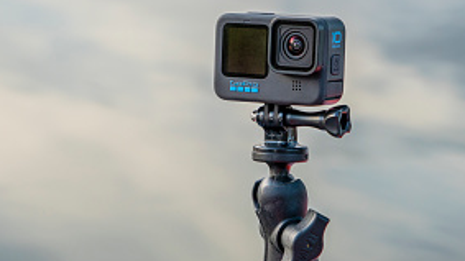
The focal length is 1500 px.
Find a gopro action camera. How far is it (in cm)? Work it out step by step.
Position in the image: (280, 58)
Endpoints: (216, 54), (344, 61)
Apparent size = √((344 - 216)² + (61 - 54)²) = 128 px
True size ≈ 7.6 cm
Depth = focal length × true size / apparent size = 1500 × 7.6 / 128 = 89.1 cm
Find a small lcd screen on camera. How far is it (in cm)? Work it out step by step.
Position in the image: (245, 51)
Endpoints: (244, 25), (248, 77)
Apparent size = √((248 - 244)² + (77 - 25)²) = 52 px
True size ≈ 3.2 cm
Depth = focal length × true size / apparent size = 1500 × 3.2 / 52 = 92.3 cm
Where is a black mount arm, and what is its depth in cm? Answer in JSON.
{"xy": [291, 202], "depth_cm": 90.1}
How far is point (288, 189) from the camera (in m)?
0.901
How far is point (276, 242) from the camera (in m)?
0.902
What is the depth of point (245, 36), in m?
0.903
